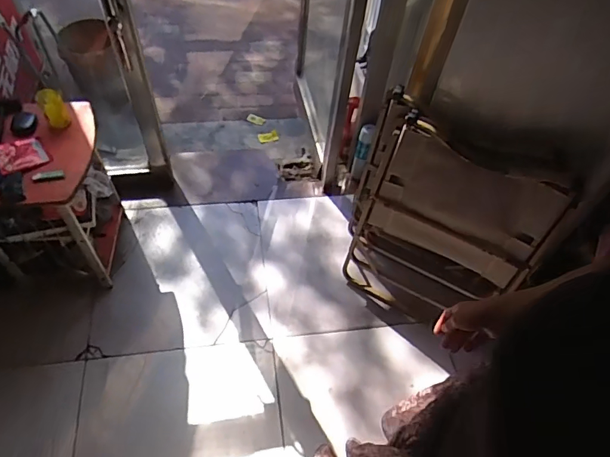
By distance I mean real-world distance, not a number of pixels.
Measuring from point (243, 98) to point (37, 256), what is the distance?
133.9cm

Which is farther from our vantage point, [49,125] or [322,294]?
[322,294]

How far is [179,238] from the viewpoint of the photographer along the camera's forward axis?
1.676 m

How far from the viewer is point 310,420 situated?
1374mm

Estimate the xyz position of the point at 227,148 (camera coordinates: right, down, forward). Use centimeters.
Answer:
(-35.6, -36.5, 205.0)

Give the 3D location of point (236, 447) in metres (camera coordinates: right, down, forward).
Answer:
(-0.200, 0.640, 1.310)

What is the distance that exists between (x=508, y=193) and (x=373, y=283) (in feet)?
1.898

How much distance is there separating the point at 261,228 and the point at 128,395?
0.732 metres

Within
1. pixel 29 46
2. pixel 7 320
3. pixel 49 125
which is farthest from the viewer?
pixel 29 46

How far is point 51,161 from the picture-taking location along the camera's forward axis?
122.7cm

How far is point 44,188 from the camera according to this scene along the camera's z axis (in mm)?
1172

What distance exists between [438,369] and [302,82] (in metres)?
1.436

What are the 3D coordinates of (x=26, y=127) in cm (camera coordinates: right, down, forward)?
(-82.0, -29.8, 132.0)

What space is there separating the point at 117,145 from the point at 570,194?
5.998 feet

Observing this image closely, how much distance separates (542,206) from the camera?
116.7 cm

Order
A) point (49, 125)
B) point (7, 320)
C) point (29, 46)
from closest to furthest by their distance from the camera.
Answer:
1. point (49, 125)
2. point (7, 320)
3. point (29, 46)

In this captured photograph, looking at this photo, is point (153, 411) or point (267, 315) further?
point (267, 315)

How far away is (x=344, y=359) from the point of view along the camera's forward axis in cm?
148.2

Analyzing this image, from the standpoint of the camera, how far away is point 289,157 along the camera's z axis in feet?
6.738

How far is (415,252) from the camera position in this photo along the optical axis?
5.156 ft

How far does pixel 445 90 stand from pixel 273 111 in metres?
1.248

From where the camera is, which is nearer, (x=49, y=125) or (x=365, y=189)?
(x=49, y=125)

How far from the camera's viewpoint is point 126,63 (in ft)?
4.349
